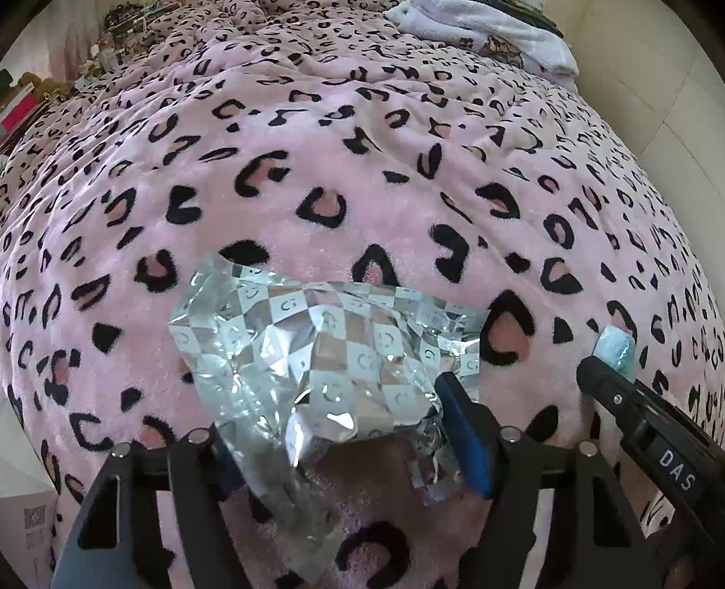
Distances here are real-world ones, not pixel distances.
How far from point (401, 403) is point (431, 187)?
13.6cm

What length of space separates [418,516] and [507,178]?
0.228 m

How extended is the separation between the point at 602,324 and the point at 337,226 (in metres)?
0.179

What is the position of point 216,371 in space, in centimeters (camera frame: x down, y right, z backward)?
(2.7, -5.2, -9.1)

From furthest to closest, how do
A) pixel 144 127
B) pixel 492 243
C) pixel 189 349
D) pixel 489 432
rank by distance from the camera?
pixel 144 127 → pixel 492 243 → pixel 189 349 → pixel 489 432

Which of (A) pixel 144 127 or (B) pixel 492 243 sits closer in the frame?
(B) pixel 492 243

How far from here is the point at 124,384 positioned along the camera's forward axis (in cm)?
10.1

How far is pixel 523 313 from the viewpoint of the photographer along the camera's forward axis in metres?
0.131

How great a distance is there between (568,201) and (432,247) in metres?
0.157

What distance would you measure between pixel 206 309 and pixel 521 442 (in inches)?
4.78

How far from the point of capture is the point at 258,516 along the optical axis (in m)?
0.085

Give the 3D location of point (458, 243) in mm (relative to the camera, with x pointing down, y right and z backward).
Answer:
(-28, 51, -146)

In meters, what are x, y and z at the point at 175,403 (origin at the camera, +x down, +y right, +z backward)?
(0.048, -0.083, -0.102)

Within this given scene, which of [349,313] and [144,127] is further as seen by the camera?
[144,127]

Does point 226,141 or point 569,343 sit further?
point 226,141

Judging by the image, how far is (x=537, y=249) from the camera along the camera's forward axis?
0.161m

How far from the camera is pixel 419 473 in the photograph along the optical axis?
9.7 cm

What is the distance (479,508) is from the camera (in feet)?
0.310

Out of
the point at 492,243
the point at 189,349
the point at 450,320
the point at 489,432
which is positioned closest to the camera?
the point at 489,432

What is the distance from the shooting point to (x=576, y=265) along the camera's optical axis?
0.521 ft

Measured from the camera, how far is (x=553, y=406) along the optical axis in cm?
11.5

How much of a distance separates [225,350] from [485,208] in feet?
0.568

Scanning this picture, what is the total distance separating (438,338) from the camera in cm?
12.2
